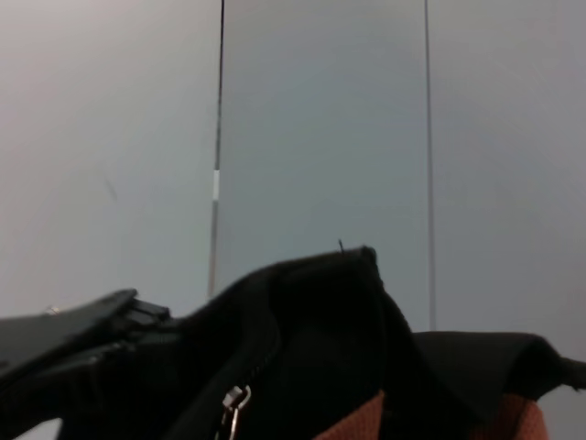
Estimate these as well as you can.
Okay, the point at (456,47) versus the point at (16,206): which one's closer to the camera?
the point at (456,47)
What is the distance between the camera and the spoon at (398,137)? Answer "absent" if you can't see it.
absent
Where in the image do you see the grey panelled wall, and how far from the camera (in metres)? Answer "absent" if you can't see it.
(320,118), 0.744m
